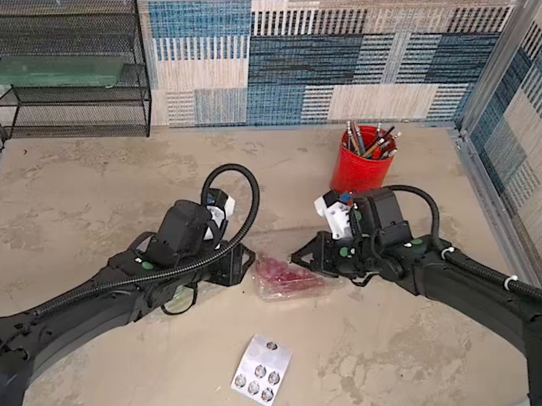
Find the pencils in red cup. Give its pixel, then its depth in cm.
(384, 145), 98.5 cm
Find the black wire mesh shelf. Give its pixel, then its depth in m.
(66, 66), 1.008 m
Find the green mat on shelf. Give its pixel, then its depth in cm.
(15, 71), 99.3 cm
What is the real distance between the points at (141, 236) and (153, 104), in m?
0.574
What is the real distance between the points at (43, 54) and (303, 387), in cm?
86.8
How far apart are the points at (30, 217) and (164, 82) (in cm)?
43.4
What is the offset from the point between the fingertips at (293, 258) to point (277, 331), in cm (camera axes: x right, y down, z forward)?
-2.7, 13.7, 1.6
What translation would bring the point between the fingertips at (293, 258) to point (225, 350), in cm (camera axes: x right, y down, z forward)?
-12.3, 16.4, -0.5
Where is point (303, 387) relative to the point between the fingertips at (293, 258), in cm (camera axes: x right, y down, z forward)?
1.0, 21.2, -5.0
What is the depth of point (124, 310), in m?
0.575
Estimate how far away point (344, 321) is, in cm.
91.8
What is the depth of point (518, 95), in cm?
106.6
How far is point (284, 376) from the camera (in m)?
0.837
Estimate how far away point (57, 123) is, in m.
1.245
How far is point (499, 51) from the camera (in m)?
1.079
